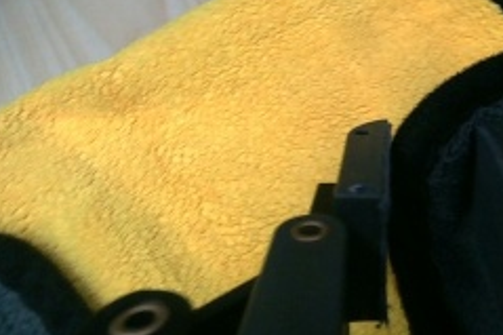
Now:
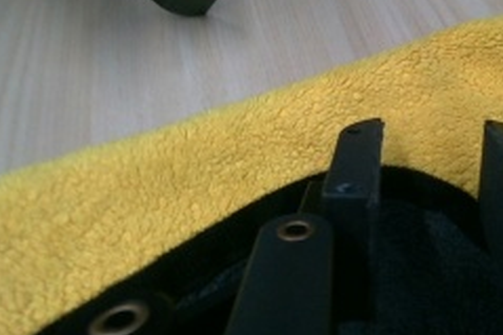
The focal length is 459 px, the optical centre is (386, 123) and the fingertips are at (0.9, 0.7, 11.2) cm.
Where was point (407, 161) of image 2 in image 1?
out of view
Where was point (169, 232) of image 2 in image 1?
out of view
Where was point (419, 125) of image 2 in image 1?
out of view
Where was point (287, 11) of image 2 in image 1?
out of view
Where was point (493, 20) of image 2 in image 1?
[64, 75]
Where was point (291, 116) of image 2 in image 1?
out of view
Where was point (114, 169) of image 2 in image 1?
out of view
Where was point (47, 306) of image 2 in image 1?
out of view
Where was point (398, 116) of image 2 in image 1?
out of view
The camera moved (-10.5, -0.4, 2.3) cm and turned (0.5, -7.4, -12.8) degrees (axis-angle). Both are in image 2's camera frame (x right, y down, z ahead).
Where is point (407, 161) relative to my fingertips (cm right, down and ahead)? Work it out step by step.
In image 1: out of view, so can't triangulate
Estimated depth ≈ 9.4 cm
Right of the camera = (x - centre x) × depth / focal length = (407 - 386) × 9.4 / 459 = 0.4 cm
Down from the camera = (y - centre y) × depth / focal length = (161 - 123) × 9.4 / 459 = 0.8 cm
Offset = (right, down, depth) - fingertips = (0.4, 0.8, 9.4) - (0.9, 0.7, 11.2) = (-0.5, 0.1, -1.8) cm
Between the fingers? yes
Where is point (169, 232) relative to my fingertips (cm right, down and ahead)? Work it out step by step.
In image 1: out of view, so can't triangulate
Estimated depth ≈ 8.5 cm
Right of the camera = (x - centre x) × depth / focal length = (169 - 386) × 8.5 / 459 = -4.0 cm
Down from the camera = (y - centre y) × depth / focal length = (232 - 123) × 8.5 / 459 = 2.0 cm
Offset = (right, down, depth) - fingertips = (-4.0, 2.0, 8.5) - (0.9, 0.7, 11.2) = (-4.9, 1.3, -2.7) cm
Between the fingers? maybe
